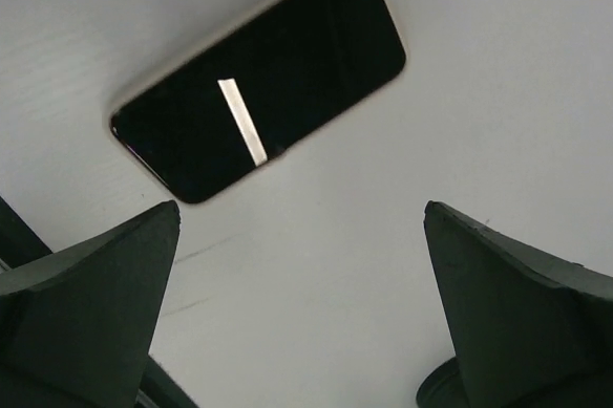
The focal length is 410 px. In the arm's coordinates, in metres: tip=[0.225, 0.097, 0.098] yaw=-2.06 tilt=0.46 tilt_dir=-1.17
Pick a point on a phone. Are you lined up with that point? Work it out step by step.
Phone: at (322, 48)
Where the gripper would land: (257, 119)
Gap right in the image: about 0.034 m
Gap up in the image: about 0.035 m
Image right, in the arm's axes = (cos(yaw), sin(yaw)) = (cos(-2.06), sin(-2.06)) = (-0.470, -0.883)
Image up, in the arm's axes = (-sin(yaw), cos(yaw)) = (0.883, -0.470)
Move = gap right * image right + gap up * image up = 0.034 * (-0.470, -0.883) + 0.035 * (0.883, -0.470) = (0.015, -0.046) m
New position = tip + move = (0.225, 0.097) + (0.015, -0.046) = (0.240, 0.051) m
Length of the move = sqrt(0.015^2 + (-0.046)^2) = 0.048 m
Lined up (within 0.02 m)? 0.048 >= 0.02, so no
